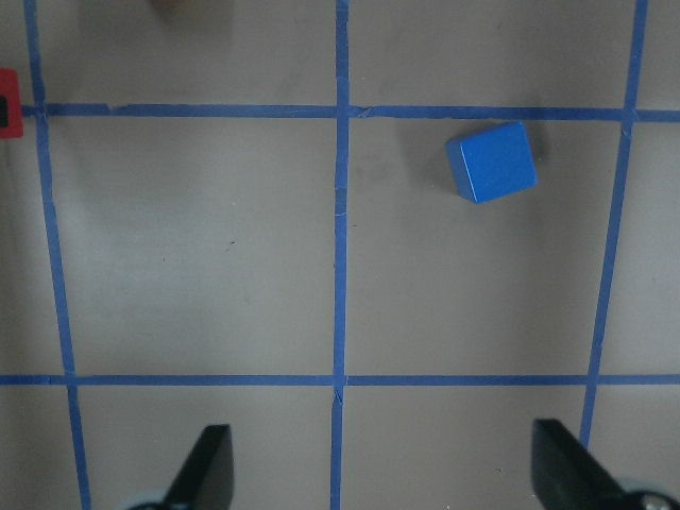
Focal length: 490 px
**How much more forward travel do the fingers need to be level with the blue block, in centimetres? A rough figure will do. Reply in plain English.**
To be level with the blue block, the gripper must still advance 22 cm.

**What's the planar correction from the current tool axis to the blue block, in centimetres? A rough figure will do. Reply in plain English.**
To aim the arm at the blue block, jog it 10 cm to the right and 10 cm up.

